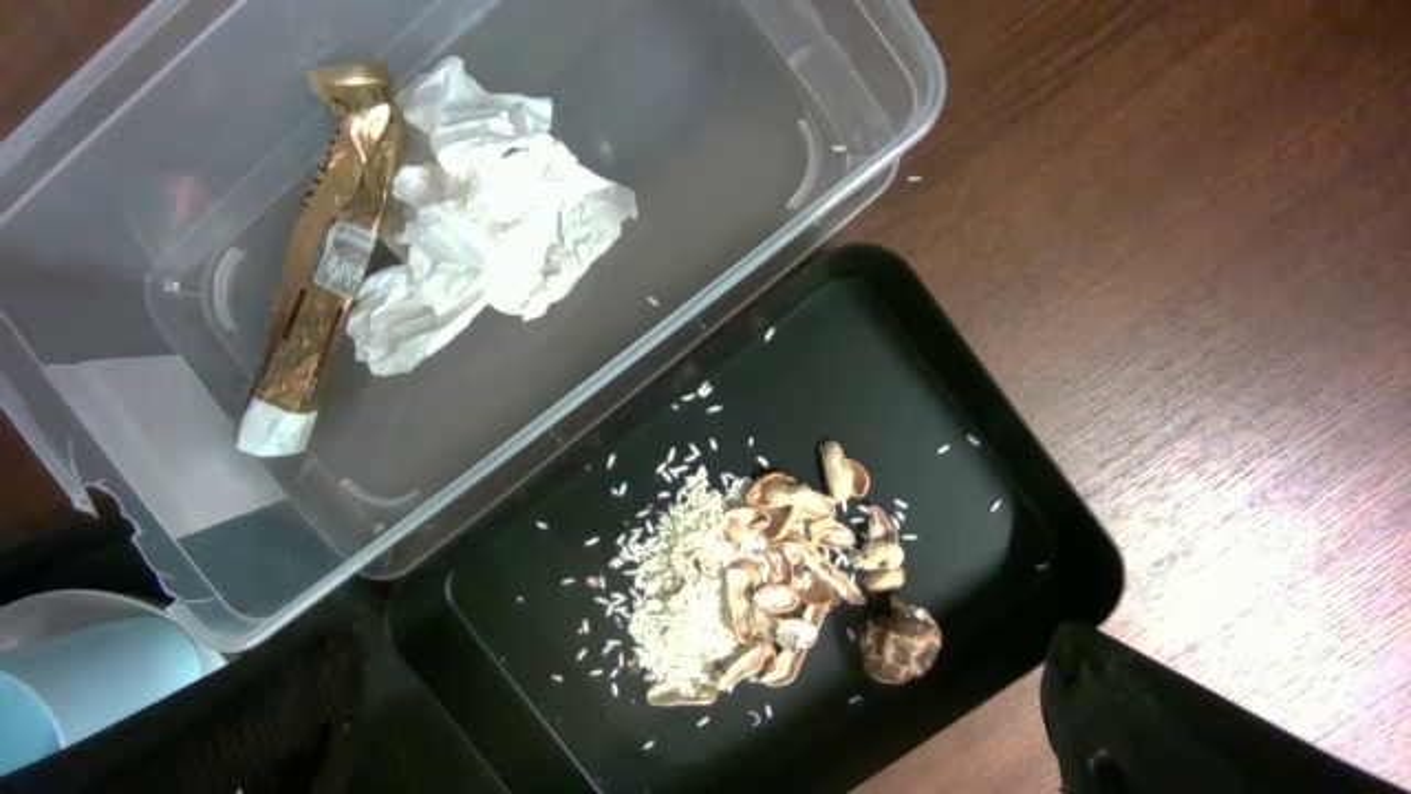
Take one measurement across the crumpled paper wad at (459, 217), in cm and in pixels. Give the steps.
Actual size ≈ 11.4 cm
Endpoints: (350, 316), (552, 134)
Size in pixels = √((552 - 350)² + (316 - 134)²) = 272 px
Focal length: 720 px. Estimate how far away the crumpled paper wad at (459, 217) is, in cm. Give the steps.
Depth = focal length × actual size / size in pixels = 720 × 11.4 / 272 = 30.2 cm
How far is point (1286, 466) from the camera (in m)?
0.309
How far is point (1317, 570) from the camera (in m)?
0.311
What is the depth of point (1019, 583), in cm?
32.2
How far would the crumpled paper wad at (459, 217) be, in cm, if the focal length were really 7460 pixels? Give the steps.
Depth = focal length × actual size / size in pixels = 7460 × 11.4 / 272 = 312.7 cm
